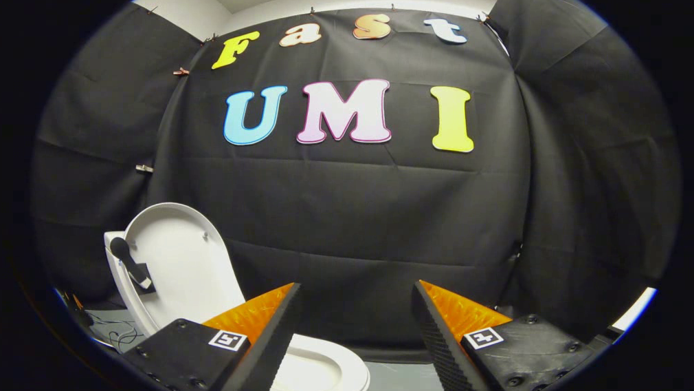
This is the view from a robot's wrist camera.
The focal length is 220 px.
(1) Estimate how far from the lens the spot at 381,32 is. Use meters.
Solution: 0.914 meters.
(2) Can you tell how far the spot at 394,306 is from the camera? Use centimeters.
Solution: 72.2 centimeters.
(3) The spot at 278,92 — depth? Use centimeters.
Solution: 93.1 centimeters.
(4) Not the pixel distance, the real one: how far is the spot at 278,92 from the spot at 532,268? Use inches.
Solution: 55.7 inches.
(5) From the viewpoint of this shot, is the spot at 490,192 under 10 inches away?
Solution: No.
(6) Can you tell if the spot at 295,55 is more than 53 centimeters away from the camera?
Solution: Yes.
